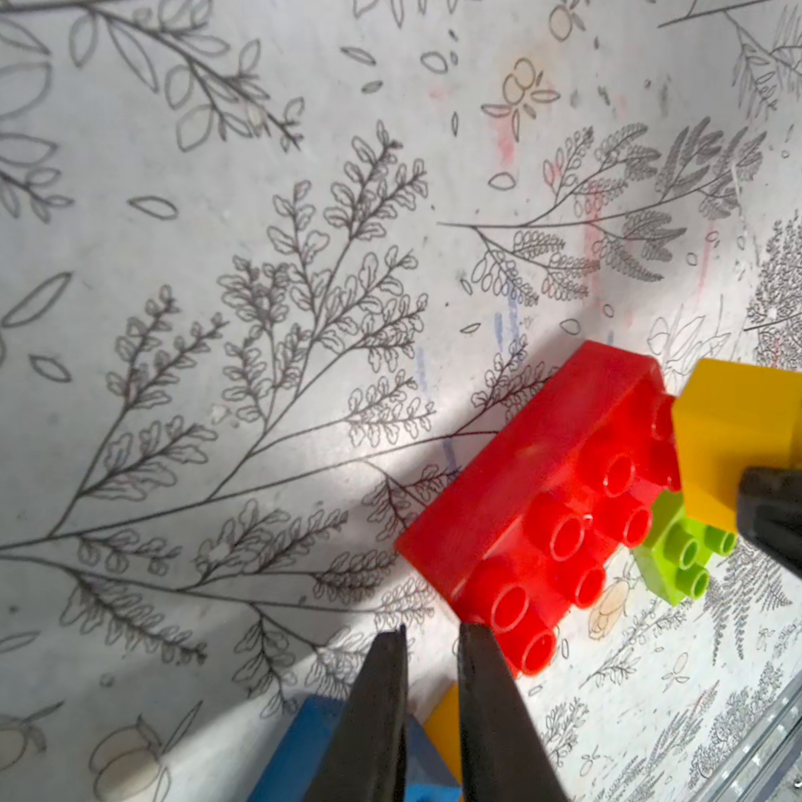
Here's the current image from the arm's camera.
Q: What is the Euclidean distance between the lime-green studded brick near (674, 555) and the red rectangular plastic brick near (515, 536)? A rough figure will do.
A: 8 centimetres.
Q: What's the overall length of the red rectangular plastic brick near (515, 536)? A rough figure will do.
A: 6 centimetres.
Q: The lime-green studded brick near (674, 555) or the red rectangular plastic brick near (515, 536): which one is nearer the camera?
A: The red rectangular plastic brick.
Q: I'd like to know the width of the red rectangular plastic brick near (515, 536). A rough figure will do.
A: 3 centimetres.
